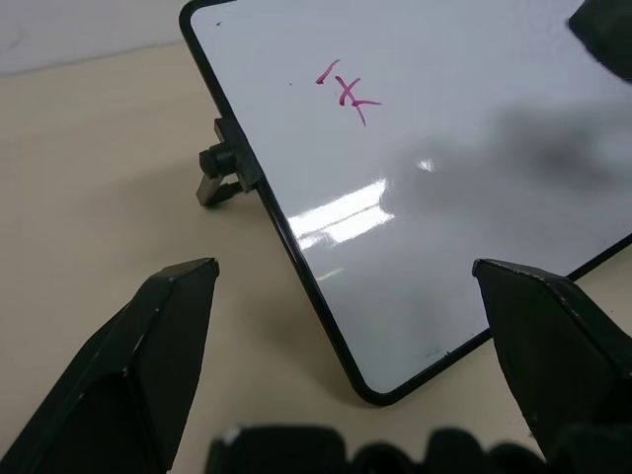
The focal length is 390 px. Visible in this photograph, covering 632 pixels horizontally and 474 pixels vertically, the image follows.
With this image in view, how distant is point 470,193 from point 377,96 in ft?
0.217

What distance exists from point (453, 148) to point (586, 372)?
150mm

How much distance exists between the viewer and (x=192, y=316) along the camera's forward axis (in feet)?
0.274

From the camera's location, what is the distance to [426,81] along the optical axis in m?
0.201

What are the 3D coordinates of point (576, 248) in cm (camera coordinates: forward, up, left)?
(19.9, -0.5, -13.4)

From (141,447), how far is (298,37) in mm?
183

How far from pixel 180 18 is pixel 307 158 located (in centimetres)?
8.7

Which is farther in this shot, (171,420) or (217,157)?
(217,157)

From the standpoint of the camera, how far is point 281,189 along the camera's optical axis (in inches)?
6.64

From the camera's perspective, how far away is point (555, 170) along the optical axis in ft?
0.684

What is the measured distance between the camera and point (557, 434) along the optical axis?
0.070 meters

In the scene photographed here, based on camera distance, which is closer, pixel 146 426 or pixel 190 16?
pixel 146 426

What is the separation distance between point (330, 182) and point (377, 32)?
3.55 inches

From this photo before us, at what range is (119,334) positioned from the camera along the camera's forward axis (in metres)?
0.064

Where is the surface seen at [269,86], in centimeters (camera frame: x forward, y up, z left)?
(17.8, 7.0, 2.1)

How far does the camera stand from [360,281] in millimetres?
168

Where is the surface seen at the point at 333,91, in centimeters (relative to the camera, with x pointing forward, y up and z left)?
(18.6, 7.0, -0.8)

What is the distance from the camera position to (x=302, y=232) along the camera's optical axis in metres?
0.167

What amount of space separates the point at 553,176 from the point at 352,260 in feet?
0.412

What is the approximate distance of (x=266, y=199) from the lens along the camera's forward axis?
0.167 meters

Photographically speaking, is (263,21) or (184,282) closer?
(184,282)
